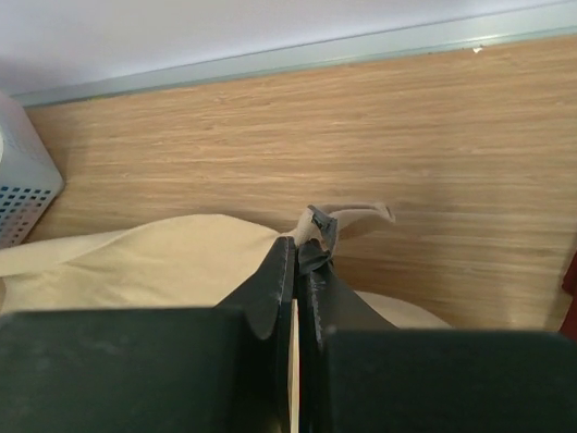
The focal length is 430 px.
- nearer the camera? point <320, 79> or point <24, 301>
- It looks like point <320, 79> is nearer.
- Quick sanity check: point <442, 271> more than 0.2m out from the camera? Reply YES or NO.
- YES
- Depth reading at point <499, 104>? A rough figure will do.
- The camera is 0.31m from point <499, 104>.
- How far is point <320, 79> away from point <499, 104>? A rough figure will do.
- Around 0.16m.
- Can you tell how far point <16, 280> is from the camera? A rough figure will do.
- Somewhere near 0.53m.
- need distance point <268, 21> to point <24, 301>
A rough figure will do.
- approx 0.43m
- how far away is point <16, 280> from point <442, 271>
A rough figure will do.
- My estimate is 0.50m.
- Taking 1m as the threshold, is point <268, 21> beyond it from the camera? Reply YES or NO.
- NO
